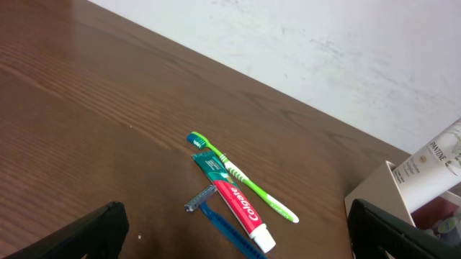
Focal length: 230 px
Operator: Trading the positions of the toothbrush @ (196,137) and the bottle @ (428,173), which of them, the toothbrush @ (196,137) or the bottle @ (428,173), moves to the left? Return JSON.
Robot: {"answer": "the bottle"}
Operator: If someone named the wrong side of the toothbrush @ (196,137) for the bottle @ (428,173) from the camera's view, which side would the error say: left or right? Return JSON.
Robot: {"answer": "left"}
